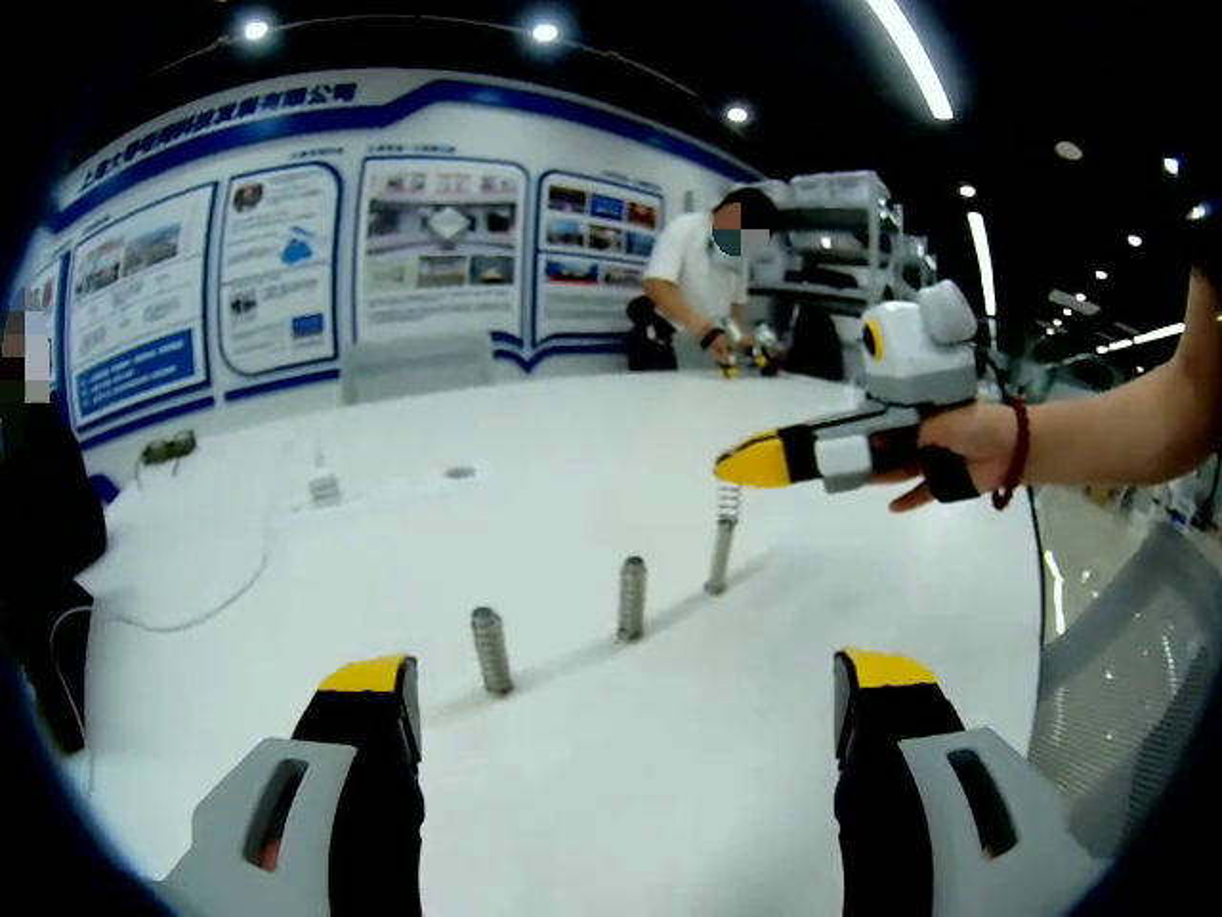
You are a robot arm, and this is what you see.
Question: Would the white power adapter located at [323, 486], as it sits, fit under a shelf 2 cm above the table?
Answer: nope

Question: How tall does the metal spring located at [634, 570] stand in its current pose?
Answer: 6 cm

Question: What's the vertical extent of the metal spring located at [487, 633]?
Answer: 6 cm

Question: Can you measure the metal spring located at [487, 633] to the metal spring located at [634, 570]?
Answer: 9 cm

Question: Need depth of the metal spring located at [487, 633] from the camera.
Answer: 17 cm

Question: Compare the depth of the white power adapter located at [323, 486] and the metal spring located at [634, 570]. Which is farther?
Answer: the white power adapter

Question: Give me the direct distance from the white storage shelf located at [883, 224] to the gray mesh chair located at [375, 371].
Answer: 283 cm

